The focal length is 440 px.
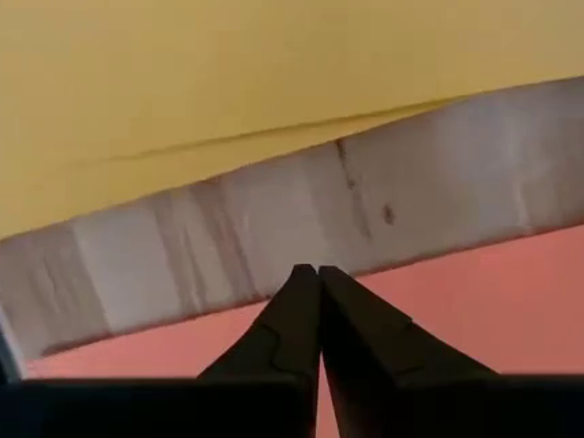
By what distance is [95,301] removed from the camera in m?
0.161

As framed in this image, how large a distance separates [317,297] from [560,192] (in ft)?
0.259

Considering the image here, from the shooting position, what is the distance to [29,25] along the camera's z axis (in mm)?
138

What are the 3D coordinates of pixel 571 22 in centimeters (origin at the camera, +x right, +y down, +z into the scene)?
(6.8, -4.8, 10.9)

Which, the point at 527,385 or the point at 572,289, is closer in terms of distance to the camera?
the point at 527,385

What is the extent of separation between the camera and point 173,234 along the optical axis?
0.147 meters

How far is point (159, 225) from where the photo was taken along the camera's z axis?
0.484 feet

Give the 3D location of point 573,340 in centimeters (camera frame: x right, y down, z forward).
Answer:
(8.0, 3.5, 12.8)

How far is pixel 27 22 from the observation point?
138 millimetres

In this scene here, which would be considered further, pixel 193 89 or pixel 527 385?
pixel 193 89

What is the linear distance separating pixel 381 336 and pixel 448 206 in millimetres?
69

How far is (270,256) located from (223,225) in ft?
0.059

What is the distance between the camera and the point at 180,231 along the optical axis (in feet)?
0.481

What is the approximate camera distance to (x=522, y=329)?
0.428ft

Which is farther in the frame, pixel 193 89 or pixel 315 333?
pixel 193 89

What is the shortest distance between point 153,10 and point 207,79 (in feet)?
0.086

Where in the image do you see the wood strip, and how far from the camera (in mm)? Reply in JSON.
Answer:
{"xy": [394, 197], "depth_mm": 129}

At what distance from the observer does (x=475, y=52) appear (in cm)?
11.4
